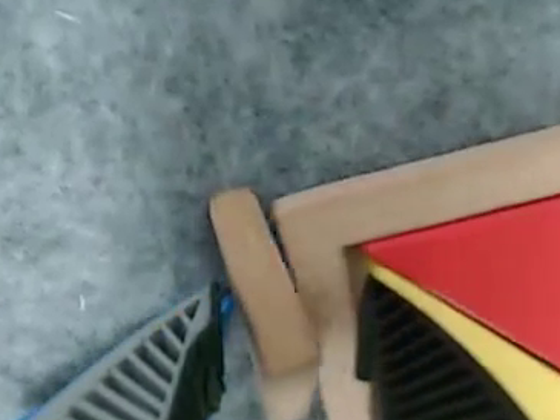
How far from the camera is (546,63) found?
11.2 cm

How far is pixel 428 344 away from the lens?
105mm

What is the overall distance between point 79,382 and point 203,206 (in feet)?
0.113

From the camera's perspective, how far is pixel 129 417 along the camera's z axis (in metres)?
0.092

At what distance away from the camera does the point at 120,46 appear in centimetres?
10.9

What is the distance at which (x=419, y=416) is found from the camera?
0.092 metres

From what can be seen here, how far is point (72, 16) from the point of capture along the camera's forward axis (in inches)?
4.22

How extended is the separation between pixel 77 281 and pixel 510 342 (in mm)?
72

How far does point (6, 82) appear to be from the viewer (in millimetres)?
109

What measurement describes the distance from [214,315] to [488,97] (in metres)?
0.057

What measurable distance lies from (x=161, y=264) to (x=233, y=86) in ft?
0.106

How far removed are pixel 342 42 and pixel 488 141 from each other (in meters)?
0.029

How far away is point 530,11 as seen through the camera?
109 mm

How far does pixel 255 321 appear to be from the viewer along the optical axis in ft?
0.359

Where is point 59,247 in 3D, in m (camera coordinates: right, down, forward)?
(-0.037, 0.006, 0.116)

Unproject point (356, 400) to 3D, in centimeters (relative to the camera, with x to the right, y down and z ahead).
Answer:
(1.3, 3.3, 12.0)

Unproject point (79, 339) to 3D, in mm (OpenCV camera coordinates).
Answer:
(-35, 22, 121)

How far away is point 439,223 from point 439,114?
1.8 cm
